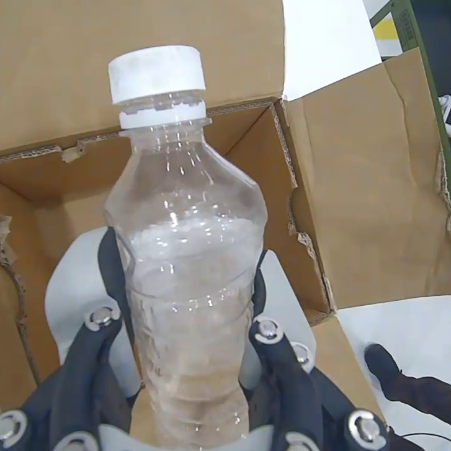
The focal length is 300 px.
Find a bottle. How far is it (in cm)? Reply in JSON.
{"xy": [188, 217], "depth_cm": 10.6}
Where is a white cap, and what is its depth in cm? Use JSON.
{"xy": [160, 69], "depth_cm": 9.5}
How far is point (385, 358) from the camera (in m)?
1.164
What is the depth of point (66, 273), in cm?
10.8
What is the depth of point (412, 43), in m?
0.754
